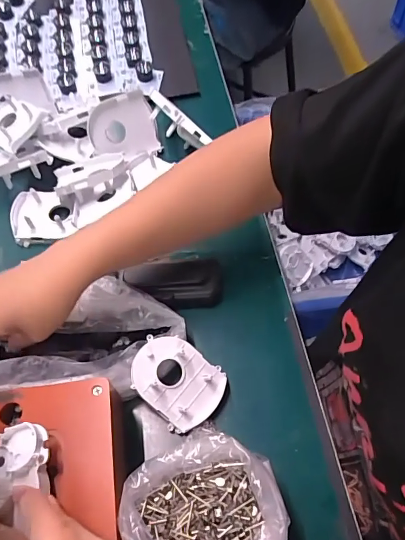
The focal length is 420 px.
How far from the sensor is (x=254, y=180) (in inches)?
14.64

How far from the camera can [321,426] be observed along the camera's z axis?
0.355 m

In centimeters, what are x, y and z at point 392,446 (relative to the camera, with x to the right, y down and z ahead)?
(11.6, 11.1, 23.8)

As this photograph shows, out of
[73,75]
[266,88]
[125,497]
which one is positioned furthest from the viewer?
[266,88]

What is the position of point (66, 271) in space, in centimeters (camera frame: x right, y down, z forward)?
(-11.1, 0.8, 35.0)

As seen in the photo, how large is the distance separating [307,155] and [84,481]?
288 millimetres

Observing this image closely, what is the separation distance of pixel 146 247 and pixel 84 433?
0.164 m

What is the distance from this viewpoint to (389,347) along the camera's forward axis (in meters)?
0.246

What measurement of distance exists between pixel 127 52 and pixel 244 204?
353 mm

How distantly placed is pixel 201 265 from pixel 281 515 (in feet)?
0.835

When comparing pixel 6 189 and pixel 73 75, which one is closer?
pixel 6 189

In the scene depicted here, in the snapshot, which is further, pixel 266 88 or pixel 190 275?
pixel 266 88

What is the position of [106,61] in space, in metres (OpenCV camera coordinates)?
(-0.125, -0.253, 0.621)

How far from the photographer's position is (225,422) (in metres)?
0.362

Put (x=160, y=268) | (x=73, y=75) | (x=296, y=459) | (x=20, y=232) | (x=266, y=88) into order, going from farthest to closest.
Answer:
(x=266, y=88)
(x=73, y=75)
(x=20, y=232)
(x=160, y=268)
(x=296, y=459)

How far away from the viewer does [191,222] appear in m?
0.378

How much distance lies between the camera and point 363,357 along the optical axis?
26.3 cm

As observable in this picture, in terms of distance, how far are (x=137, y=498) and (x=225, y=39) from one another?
0.959 m

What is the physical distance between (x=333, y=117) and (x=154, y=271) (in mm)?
202

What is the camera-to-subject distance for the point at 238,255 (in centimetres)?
46.2

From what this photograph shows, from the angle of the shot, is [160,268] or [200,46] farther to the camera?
[200,46]

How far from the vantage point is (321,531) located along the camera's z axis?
29.9cm

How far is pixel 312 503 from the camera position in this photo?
1.031ft
